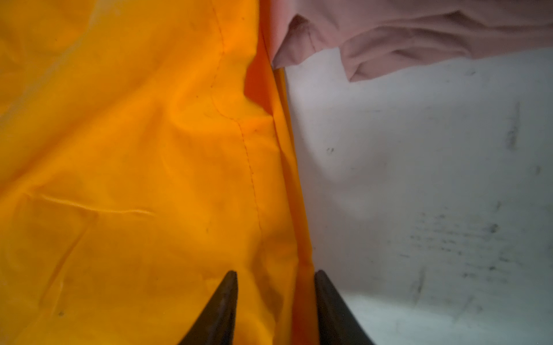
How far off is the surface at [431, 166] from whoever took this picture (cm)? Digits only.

9.9

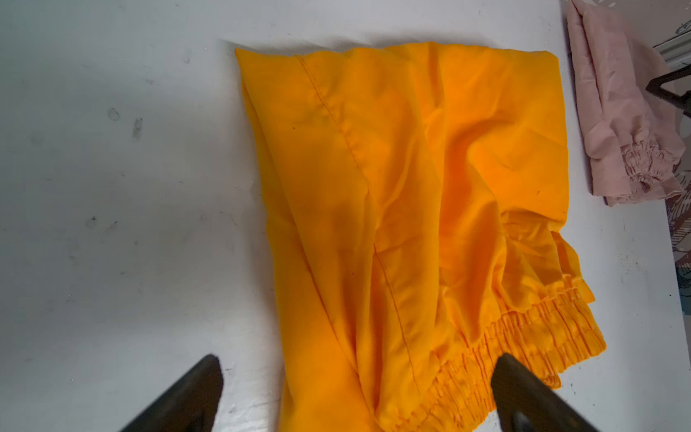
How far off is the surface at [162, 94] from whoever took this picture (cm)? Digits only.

14.7

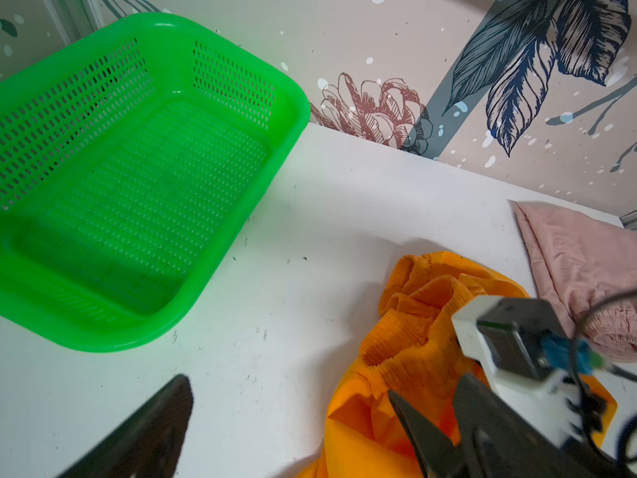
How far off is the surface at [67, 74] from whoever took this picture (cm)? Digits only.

29.9

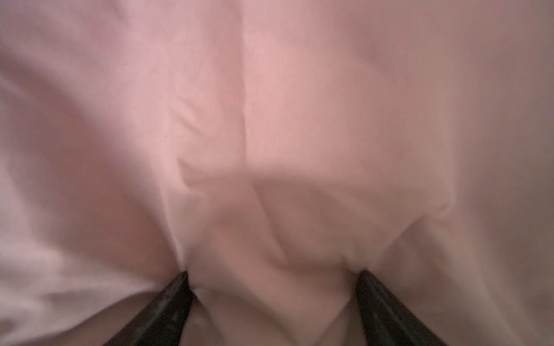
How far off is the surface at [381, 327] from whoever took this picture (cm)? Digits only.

7.4

